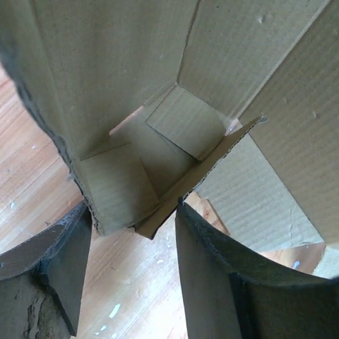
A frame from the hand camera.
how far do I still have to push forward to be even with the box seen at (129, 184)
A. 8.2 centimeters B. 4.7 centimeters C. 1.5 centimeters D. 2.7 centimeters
D
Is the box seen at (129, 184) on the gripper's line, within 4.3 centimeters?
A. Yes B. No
A
